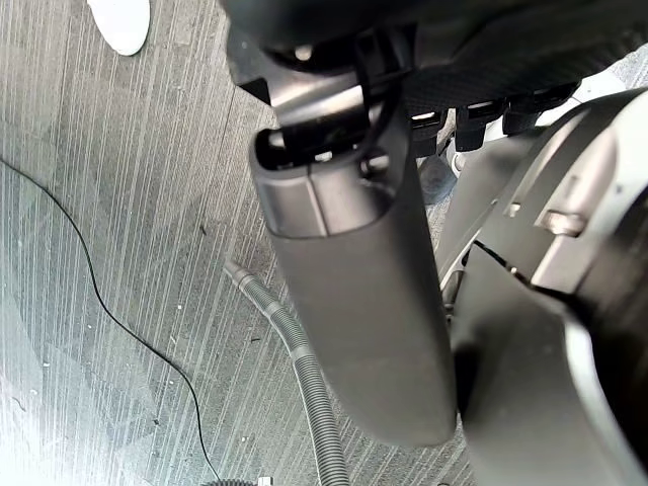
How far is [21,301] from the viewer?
85.9cm

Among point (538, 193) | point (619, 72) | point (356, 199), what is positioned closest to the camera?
point (356, 199)

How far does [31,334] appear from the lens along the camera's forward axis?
0.88m

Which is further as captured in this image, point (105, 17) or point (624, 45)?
point (105, 17)

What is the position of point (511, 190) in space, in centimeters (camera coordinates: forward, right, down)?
(8.2, 4.8, -1.5)

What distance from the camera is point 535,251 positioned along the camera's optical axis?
0.07 metres

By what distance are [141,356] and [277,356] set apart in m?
0.41

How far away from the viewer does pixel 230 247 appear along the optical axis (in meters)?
0.73

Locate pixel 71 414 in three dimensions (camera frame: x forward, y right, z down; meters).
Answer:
(0.944, -0.821, 0.533)

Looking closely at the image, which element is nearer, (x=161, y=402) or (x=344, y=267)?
(x=344, y=267)

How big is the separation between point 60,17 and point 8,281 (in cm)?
71.7

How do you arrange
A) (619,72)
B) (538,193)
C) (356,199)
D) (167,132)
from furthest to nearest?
(167,132), (619,72), (538,193), (356,199)

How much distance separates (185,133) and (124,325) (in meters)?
0.53

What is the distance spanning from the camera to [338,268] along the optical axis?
0.05 meters

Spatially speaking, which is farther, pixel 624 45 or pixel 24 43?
pixel 24 43

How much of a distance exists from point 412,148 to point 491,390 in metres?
0.06

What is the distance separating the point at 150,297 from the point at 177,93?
49.7cm

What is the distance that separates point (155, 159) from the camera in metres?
0.71

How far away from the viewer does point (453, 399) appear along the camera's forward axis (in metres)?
0.07

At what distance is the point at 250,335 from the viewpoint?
2.501 ft

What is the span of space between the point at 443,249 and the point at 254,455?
912mm

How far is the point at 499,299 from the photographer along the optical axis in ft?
0.24

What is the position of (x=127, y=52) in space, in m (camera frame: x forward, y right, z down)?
(0.686, -0.464, -0.439)
